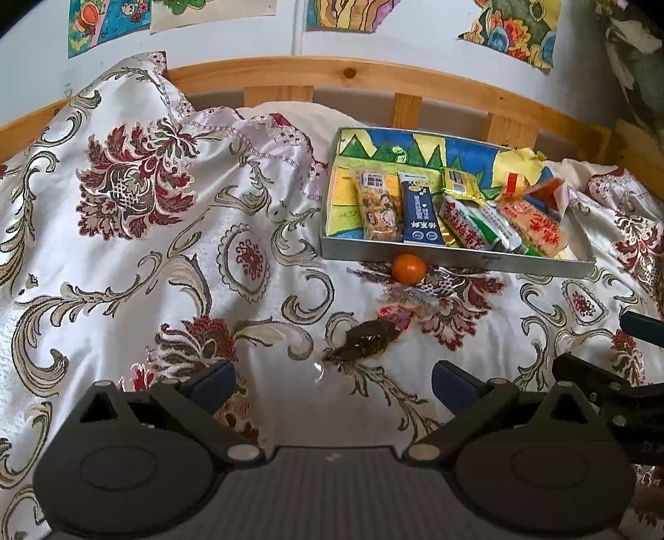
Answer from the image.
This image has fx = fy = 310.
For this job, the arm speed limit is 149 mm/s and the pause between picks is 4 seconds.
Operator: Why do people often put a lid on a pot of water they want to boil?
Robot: To trap heat and boil faster
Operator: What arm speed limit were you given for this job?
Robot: My arm speed limit is 149 mm/s.
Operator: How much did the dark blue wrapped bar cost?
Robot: I can't tell its price from the photo.
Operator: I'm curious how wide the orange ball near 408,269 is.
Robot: 3.5 centimetres
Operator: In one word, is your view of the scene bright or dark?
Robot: Bright
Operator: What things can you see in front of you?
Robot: Snack packets, a tray, an orange fruit, patterned cloth, pictures
